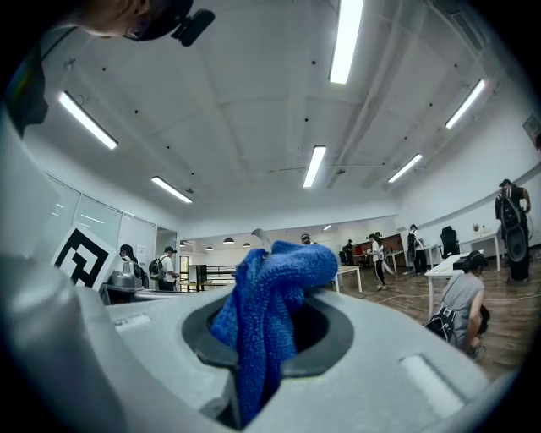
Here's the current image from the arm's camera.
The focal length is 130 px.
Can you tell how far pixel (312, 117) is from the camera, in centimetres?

207 centimetres

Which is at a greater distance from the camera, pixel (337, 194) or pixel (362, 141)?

Pixel (337, 194)

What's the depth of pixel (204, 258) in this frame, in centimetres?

479 centimetres

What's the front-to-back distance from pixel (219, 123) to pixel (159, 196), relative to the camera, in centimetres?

115 centimetres

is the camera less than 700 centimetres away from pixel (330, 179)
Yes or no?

Yes

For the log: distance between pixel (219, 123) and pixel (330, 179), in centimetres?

342 centimetres

